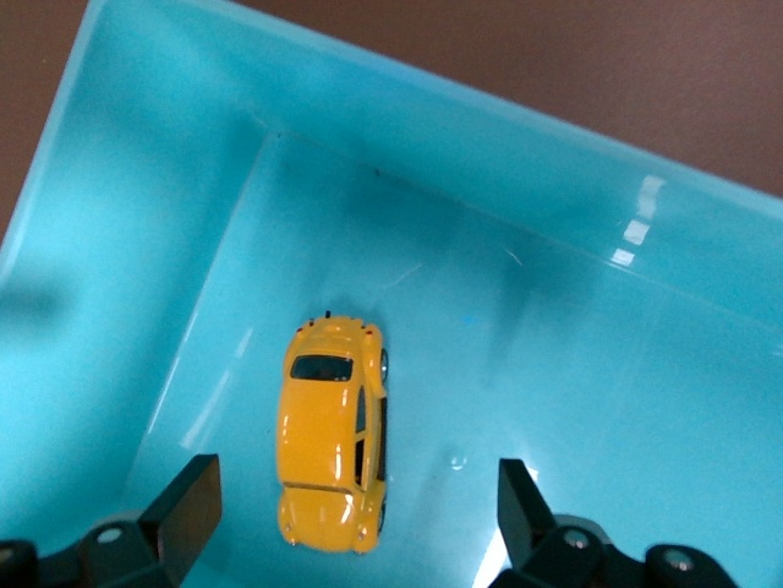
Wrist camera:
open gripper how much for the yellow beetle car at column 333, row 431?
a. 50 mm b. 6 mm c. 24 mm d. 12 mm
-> a
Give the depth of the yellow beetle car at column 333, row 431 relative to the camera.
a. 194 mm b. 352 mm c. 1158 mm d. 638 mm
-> a
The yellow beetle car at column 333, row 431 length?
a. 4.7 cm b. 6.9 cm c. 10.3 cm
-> c
